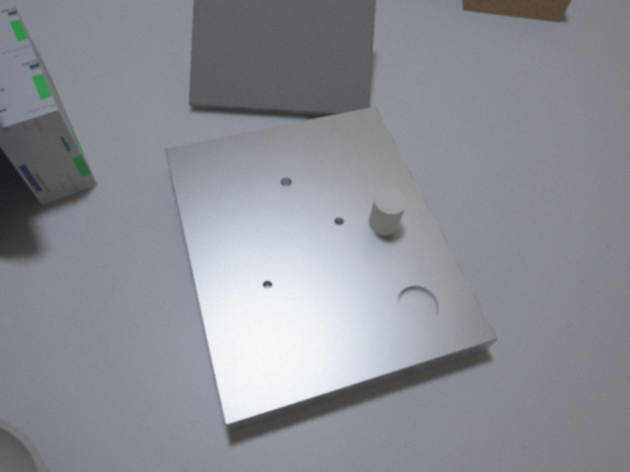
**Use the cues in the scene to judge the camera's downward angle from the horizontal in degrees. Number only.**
58

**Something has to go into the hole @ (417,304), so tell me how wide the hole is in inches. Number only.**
1

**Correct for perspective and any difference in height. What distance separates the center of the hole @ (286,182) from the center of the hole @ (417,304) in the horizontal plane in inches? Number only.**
4

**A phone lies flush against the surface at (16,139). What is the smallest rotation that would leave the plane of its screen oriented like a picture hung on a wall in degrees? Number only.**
0

